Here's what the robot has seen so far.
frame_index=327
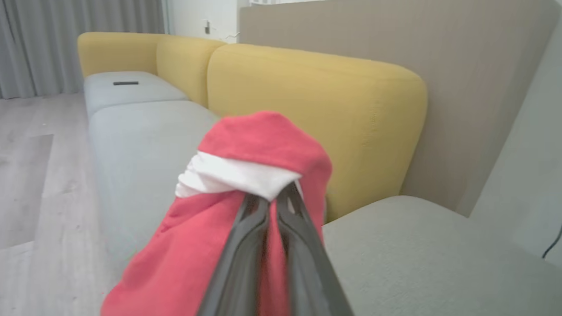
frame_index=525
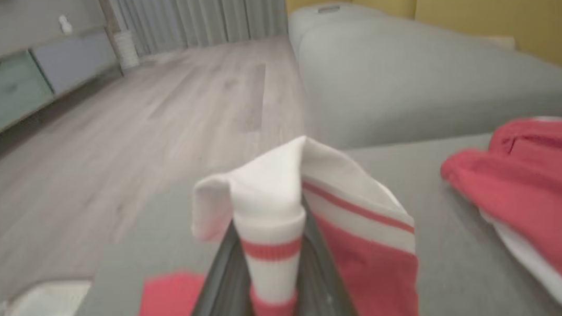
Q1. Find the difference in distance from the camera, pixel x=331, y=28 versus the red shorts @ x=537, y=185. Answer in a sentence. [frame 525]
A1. Pixel x=331, y=28 is farther by 101.5 centimeters.

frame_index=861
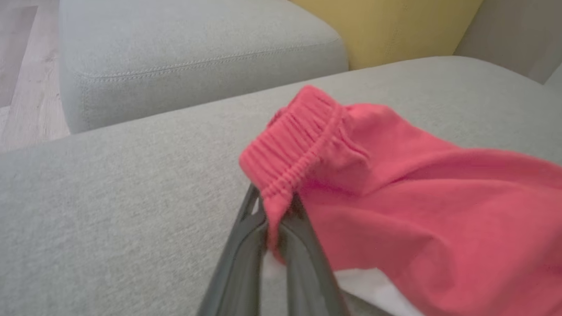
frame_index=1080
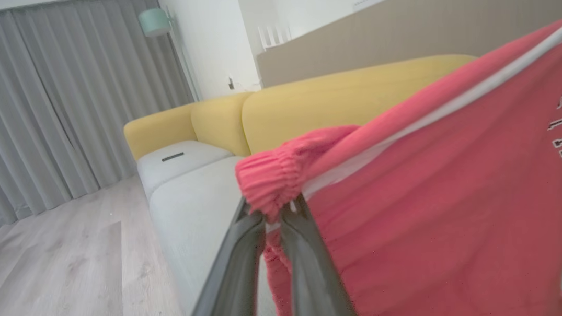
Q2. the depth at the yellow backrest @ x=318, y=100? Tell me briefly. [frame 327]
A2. Around 80.5 centimeters.

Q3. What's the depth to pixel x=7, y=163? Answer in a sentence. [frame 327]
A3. It's 131.6 centimeters away.

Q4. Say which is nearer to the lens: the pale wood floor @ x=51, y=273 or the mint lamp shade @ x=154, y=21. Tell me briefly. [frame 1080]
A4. Going with the pale wood floor.

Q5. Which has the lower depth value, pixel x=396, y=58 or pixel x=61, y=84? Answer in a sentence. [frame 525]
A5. That would be pixel x=396, y=58.

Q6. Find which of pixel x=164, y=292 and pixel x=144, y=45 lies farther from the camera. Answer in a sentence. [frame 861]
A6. Pixel x=144, y=45 sits farther back.

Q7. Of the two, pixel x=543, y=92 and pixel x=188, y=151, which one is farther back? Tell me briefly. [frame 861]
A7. Looks like pixel x=543, y=92.

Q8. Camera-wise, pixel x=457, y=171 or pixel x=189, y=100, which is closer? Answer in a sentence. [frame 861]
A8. Pixel x=457, y=171 is nearer the lens.

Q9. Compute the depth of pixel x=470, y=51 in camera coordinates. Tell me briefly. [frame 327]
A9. 72.5 centimeters.

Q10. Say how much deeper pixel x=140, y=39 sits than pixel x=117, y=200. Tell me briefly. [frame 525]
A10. About 238.0 centimeters.

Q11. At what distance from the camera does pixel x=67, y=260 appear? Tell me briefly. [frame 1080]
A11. Roughly 148.7 centimeters.

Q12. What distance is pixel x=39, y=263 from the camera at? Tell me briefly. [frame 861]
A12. 12.5 centimeters.

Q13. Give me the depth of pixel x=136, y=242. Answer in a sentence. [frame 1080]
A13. It's roughly 151.0 centimeters from the lens.

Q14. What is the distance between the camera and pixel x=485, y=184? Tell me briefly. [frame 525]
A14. Estimated at 22.9 centimeters.

